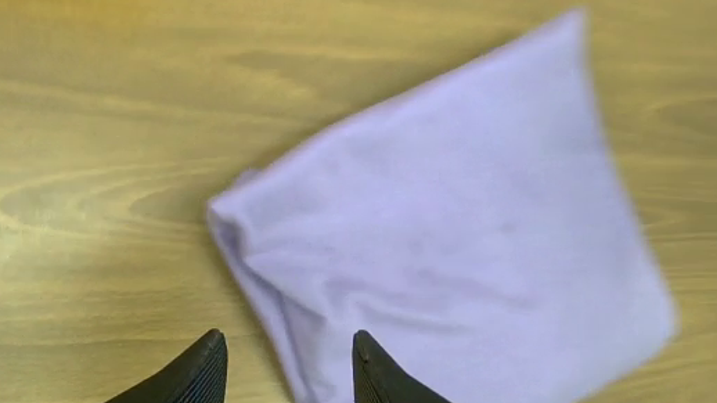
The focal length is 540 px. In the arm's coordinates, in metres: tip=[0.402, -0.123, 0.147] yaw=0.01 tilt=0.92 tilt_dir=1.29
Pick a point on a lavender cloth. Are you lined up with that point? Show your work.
Lavender cloth: at (458, 223)
Going straight down, the gripper lands at: (206, 310)
Offset right in the image ≈ 0.141 m
Offset up in the image ≈ 0.047 m
Image right, in the arm's axes = (cos(yaw), sin(yaw)) = (cos(0.01), sin(0.01)) = (1.000, 0.010)
Image up, in the arm's axes = (-sin(yaw), cos(yaw)) = (-0.010, 1.000)
Move = offset right · image right + offset up · image up = 0.141 · (1.000, 0.010) + 0.047 · (-0.010, 1.000) = (0.141, 0.048) m
New position = tip + move = (0.402, -0.123) + (0.141, 0.048) = (0.543, -0.075) m
Distance to move = √(0.141² + 0.048²) = 0.149 m
Lined up (within 0.02 m)? 0.149 ≥ 0.02, so no
